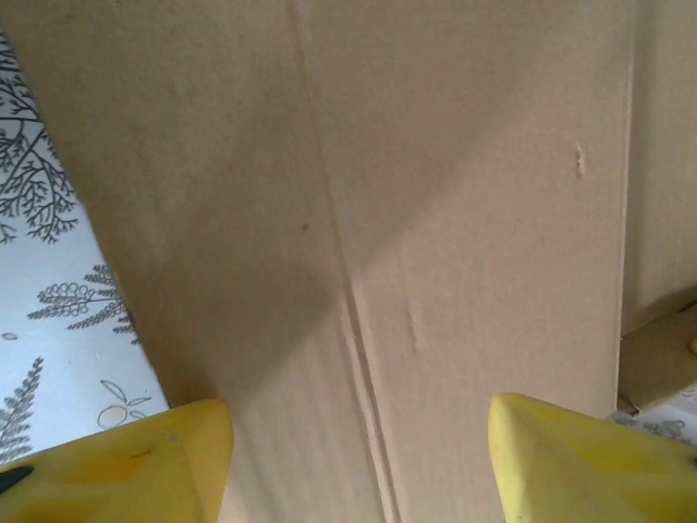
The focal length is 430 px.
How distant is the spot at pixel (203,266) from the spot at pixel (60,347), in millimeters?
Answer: 64
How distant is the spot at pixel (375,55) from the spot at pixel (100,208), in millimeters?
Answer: 67
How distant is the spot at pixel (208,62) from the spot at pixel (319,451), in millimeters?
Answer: 103
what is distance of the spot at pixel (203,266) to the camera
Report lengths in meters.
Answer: 0.09
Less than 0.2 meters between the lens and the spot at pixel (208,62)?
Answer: Yes
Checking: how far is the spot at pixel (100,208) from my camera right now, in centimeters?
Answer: 8
